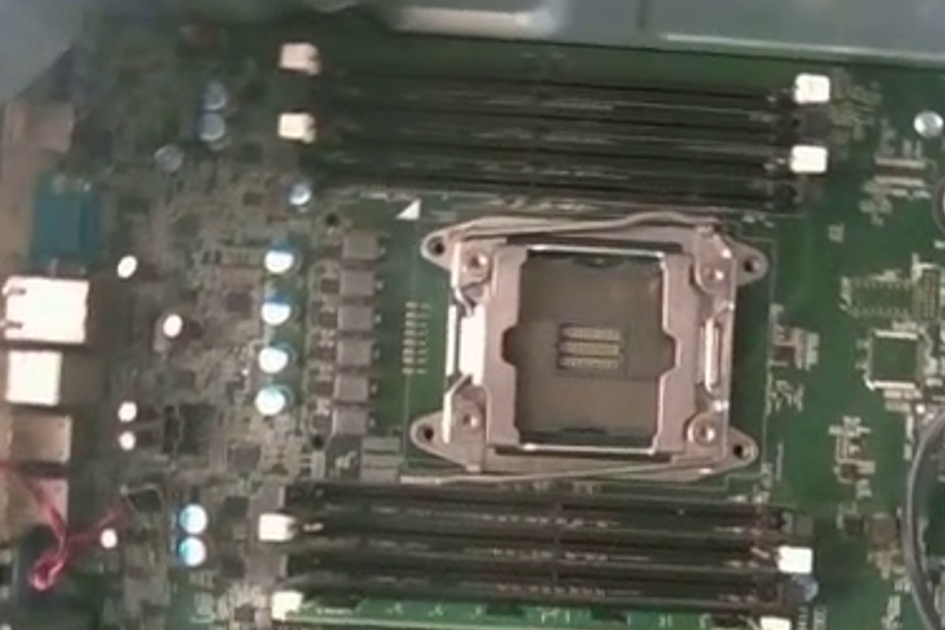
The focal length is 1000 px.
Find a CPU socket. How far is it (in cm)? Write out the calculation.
Position in the image: (590, 328)
Endpoints: (448, 342), (731, 347)
Apparent span = sqrt((731 - 448)**2 + (347 - 342)**2) = 283 px
Actual span ~ 8.4 cm
Depth = focal length * actual span / apparent span = 1000 * 8.4 / 283 = 29.7 cm
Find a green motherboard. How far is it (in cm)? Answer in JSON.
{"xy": [311, 212], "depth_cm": 29.8}
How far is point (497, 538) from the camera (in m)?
0.30
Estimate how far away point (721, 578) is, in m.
0.30
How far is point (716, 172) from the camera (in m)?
0.30
